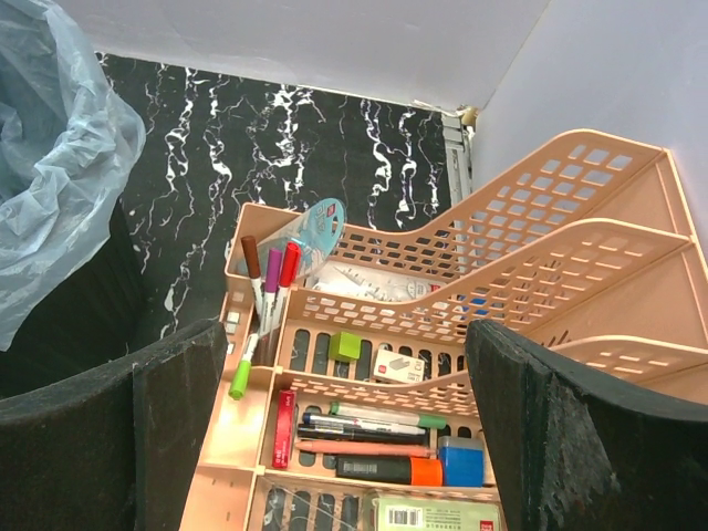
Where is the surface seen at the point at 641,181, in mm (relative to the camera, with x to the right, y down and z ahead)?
(227, -70, 342)

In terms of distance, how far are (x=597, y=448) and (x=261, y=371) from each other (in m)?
0.334

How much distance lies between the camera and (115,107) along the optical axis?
26.0cm

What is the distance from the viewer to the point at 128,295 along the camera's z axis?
39.5cm

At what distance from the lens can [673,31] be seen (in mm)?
346

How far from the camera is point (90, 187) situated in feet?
0.740

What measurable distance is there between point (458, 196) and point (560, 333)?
0.300m

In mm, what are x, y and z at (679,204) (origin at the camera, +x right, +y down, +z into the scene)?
(231, -46, 305)

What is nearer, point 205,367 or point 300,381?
point 205,367

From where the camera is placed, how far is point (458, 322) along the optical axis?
448 mm

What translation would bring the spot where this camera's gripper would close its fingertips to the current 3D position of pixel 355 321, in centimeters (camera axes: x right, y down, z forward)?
(0.9, 4.0, 32.8)

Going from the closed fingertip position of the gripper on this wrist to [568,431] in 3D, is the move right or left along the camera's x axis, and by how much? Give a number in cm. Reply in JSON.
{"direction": "right", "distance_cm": 4.9}

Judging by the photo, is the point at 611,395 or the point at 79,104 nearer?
the point at 611,395

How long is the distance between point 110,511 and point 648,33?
19.09 inches

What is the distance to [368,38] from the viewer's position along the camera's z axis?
0.609 meters

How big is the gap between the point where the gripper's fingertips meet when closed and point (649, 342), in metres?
0.201

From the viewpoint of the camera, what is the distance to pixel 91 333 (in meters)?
0.358

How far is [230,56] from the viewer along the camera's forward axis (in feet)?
2.078

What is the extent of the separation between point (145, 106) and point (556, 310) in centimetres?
56.3

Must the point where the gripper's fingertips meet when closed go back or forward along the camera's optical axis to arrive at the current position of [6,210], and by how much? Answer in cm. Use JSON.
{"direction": "forward", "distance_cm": 4.8}

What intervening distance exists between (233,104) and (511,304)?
46.6cm

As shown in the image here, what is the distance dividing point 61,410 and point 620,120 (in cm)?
46.0

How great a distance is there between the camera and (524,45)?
0.597 meters

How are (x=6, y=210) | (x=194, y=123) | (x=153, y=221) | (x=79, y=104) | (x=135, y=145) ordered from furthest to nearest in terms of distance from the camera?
(x=194, y=123), (x=153, y=221), (x=135, y=145), (x=79, y=104), (x=6, y=210)

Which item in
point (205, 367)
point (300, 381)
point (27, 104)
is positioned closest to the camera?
point (205, 367)

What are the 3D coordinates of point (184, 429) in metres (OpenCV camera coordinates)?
(-0.043, 0.040, 0.109)
